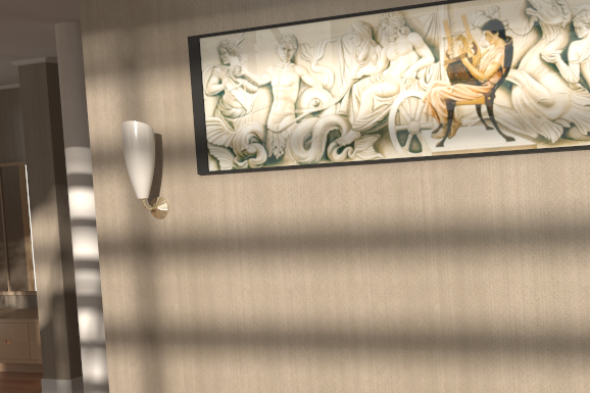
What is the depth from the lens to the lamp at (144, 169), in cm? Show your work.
Edge pixels: (136, 120), (154, 217)
Actual span across the line of sight ≈ 35.2 cm
Apparent span = √((154 - 136)² + (217 - 120)²) = 99 px
Focal length ≈ 910 px
Depth = focal length · actual span / apparent span = 910 · 35.2 / 99 = 323.6 cm
